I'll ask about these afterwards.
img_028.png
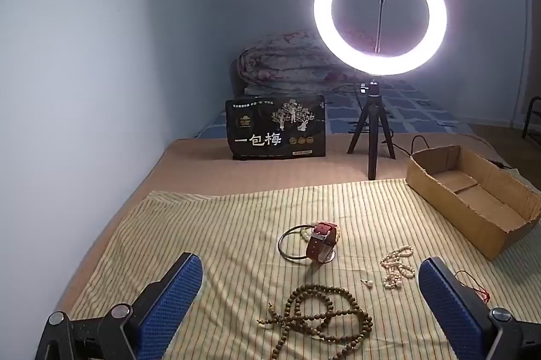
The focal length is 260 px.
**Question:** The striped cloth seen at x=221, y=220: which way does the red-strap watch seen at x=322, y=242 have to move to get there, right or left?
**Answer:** left

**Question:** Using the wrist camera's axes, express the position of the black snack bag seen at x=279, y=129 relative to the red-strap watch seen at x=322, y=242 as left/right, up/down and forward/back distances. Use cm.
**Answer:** left by 8.4 / up by 20.1 / forward by 27.5

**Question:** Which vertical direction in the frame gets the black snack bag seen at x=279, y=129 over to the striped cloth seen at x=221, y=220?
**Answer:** down

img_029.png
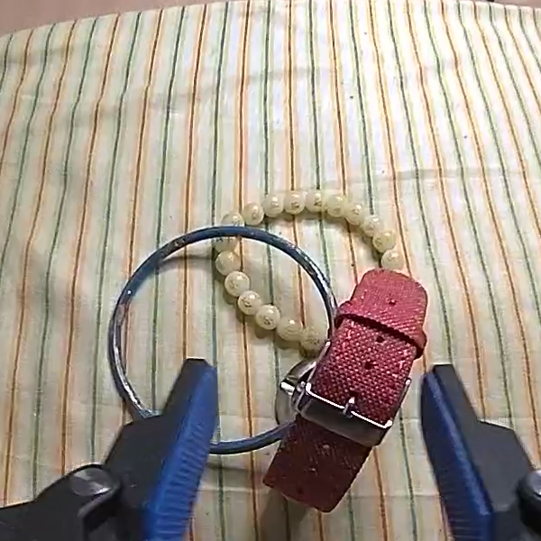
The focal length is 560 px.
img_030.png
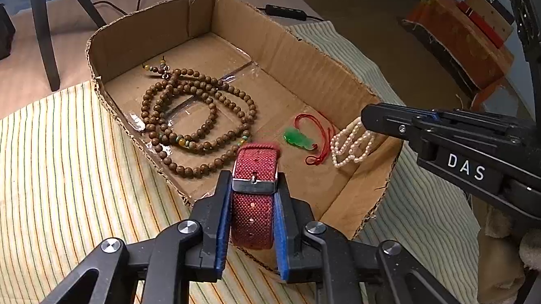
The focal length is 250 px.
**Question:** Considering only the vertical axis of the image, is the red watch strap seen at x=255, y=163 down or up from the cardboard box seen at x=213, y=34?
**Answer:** down

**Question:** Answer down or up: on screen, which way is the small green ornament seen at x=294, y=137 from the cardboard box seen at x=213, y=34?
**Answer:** down

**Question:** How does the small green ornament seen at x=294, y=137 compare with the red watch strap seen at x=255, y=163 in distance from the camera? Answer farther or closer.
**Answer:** farther

